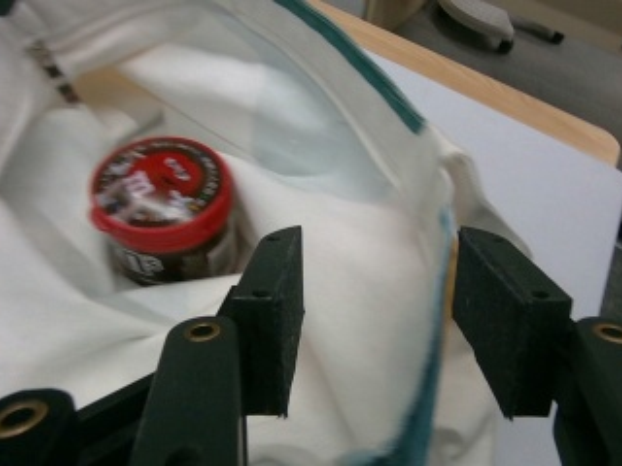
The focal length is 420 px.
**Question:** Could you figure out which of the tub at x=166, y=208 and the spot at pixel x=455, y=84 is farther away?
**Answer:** the spot at pixel x=455, y=84

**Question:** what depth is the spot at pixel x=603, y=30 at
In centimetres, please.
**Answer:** 112.8 cm

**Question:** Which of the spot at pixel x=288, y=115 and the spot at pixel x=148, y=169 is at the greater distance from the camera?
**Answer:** the spot at pixel x=288, y=115

